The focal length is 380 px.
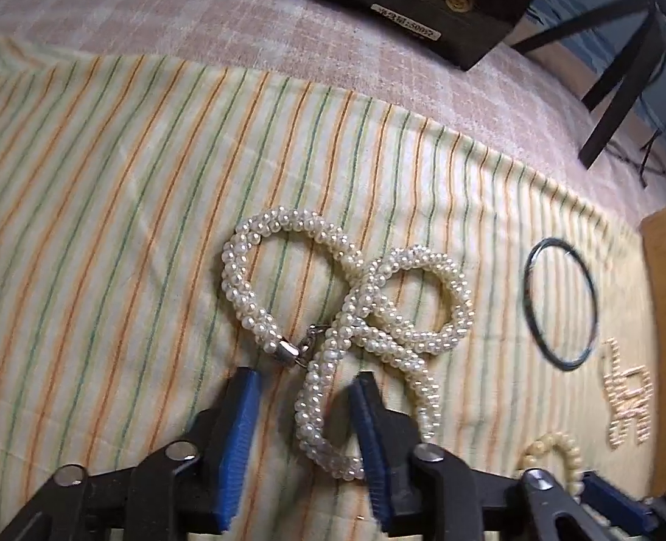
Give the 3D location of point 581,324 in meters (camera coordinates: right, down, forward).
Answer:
(0.140, 0.028, 0.176)

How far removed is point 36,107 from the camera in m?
0.109

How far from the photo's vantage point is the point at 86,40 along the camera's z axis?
0.421 ft

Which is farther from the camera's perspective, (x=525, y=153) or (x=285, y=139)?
(x=525, y=153)

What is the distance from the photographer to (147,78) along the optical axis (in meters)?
0.129

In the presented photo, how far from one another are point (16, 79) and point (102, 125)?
0.062m

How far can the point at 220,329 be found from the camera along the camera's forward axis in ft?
0.373

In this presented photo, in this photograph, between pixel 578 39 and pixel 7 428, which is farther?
pixel 578 39

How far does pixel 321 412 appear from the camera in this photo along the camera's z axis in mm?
116

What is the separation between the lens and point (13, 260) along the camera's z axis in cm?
9.3

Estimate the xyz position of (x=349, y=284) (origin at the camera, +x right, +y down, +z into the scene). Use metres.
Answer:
(0.006, 0.005, 0.134)

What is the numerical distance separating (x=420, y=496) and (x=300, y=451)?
52mm

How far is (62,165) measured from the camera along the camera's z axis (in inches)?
4.26

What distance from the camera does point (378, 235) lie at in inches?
5.69

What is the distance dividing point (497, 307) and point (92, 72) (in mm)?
204

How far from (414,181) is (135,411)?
140 millimetres

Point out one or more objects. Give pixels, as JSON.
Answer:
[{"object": "woven pearl rope", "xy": [350, 316]}]
